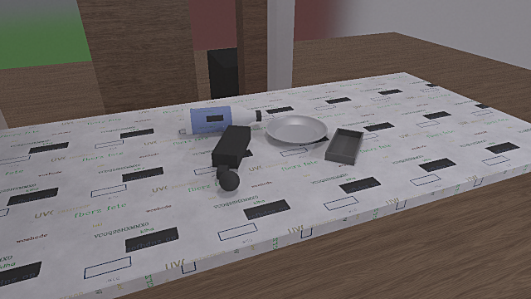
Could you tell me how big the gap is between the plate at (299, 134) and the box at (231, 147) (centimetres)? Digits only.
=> 3.8
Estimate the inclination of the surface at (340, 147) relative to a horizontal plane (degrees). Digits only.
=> 0
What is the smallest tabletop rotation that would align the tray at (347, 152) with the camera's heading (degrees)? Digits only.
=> 22
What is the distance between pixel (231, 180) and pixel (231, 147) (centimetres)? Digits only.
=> 11.9
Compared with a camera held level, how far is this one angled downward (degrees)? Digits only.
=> 30
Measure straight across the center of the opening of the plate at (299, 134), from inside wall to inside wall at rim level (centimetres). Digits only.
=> 14.7
